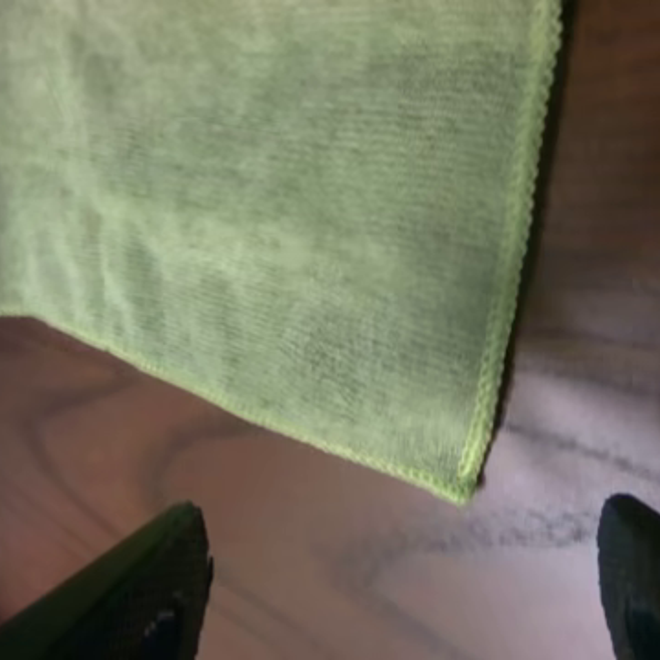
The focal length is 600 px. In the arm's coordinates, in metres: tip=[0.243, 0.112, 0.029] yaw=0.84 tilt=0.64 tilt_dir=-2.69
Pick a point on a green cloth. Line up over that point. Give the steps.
Green cloth: at (220, 175)
Spot straight below the gripper: (503, 456)
Gap right in the picture ≈ -0.079 m
Gap up in the picture ≈ 0.062 m
Picture right, in the arm's axes = (cos(yaw), sin(yaw)) = (cos(0.84), sin(0.84)) = (0.667, 0.745)
Picture up, in the arm's axes = (-sin(yaw), cos(yaw)) = (-0.745, 0.667)
Move = gap right × picture right + gap up × picture up = -0.079 × (0.667, 0.745) + 0.062 × (-0.745, 0.667) = (-0.099, -0.018) m
New position = tip + move = (0.243, 0.112) + (-0.099, -0.018) = (0.144, 0.094) m
Length of the move = √((-0.099)² + (-0.018)²) = 0.101 m
Already lined up (within 0.02 m)? 0.101 ≥ 0.02, so no
